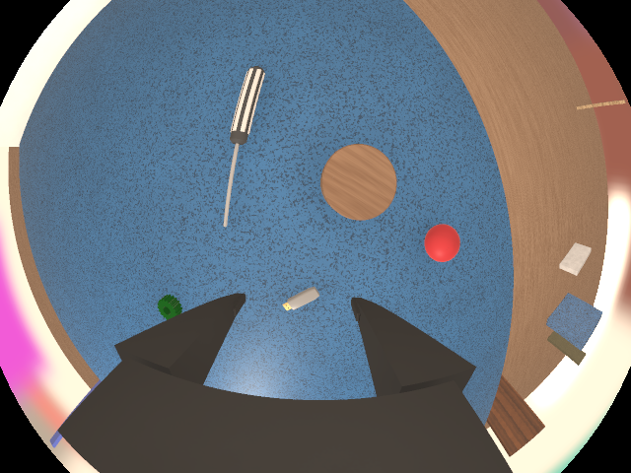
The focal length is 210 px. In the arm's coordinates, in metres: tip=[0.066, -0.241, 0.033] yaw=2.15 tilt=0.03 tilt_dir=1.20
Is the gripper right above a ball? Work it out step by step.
Ball: pixel (442, 242)
Spot straight below the gripper: (301, 268)
Error right in the image ≈ 0.123 m
Error up in the image ≈ 0.037 m
Image right, in the arm's axes = (cos(yaw), sin(yaw)) = (cos(2.15), sin(2.15)) = (-0.547, 0.837)
Image up, in the arm's axes = (-sin(yaw), cos(yaw)) = (-0.837, -0.547)
Move = error right · image right + error up · image up = 0.123 · (-0.547, 0.837) + 0.037 · (-0.837, -0.547) = (-0.098, 0.083) m
Goal = tip + move = (0.066, -0.241) + (-0.098, 0.083) = (-0.032, -0.158) m
Distance to move = √((-0.098)² + 0.083²) = 0.128 m
Lined up (within 0.02 m)? 0.128 ≥ 0.02, so no
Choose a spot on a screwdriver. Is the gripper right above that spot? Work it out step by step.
Screwdriver: pixel (244, 119)
Spot straight below the gripper: (301, 268)
Error right in the image ≈ -0.051 m
Error up in the image ≈ 0.135 m
Image right, in the arm's axes = (cos(yaw), sin(yaw)) = (cos(2.15), sin(2.15)) = (-0.547, 0.837)
Image up, in the arm's axes = (-sin(yaw), cos(yaw)) = (-0.837, -0.547)
Move = error right · image right + error up · image up = -0.051 · (-0.547, 0.837) + 0.135 · (-0.837, -0.547) = (-0.085, -0.117) m
Goal = tip + move = (0.066, -0.241) + (-0.085, -0.117) = (-0.019, -0.358) m
Distance to move = √((-0.085)² + (-0.117)²) = 0.145 m
Lined up (within 0.02 m)? 0.145 ≥ 0.02, so no
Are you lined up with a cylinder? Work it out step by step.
Cylinder: pixel (359, 181)
Spot straight below the gripper: (301, 268)
Error right in the image ≈ 0.044 m
Error up in the image ≈ 0.082 m
Image right, in the arm's axes = (cos(yaw), sin(yaw)) = (cos(2.15), sin(2.15)) = (-0.547, 0.837)
Image up, in the arm's axes = (-sin(yaw), cos(yaw)) = (-0.837, -0.547)
Move = error right · image right + error up · image up = 0.044 · (-0.547, 0.837) + 0.082 · (-0.837, -0.547) = (-0.093, -0.008) m
Goal = tip + move = (0.066, -0.241) + (-0.093, -0.008) = (-0.027, -0.249) m
Distance to move = √((-0.093)² + (-0.008)²) = 0.093 m
Lined up (within 0.02 m)? 0.093 ≥ 0.02, so no
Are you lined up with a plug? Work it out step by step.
Plug: pixel (302, 299)
Spot straight below the gripper: (301, 268)
Error right in the image ≈ 0.002 m
Error up in the image ≈ -0.029 m
Image right, in the arm's axes = (cos(yaw), sin(yaw)) = (cos(2.15), sin(2.15)) = (-0.547, 0.837)
Image up, in the arm's axes = (-sin(yaw), cos(yaw)) = (-0.837, -0.547)
Move = error right · image right + error up · image up = 0.002 · (-0.547, 0.837) + (-0.029) · (-0.837, -0.547) = (0.023, 0.018) m
Goal = tip + move = (0.066, -0.241) + (0.023, 0.018) = (0.089, -0.223) m
Distance to move = √(0.023² + 0.018²) = 0.029 m
Lined up (within 0.02 m)? 0.029 ≥ 0.02, so no
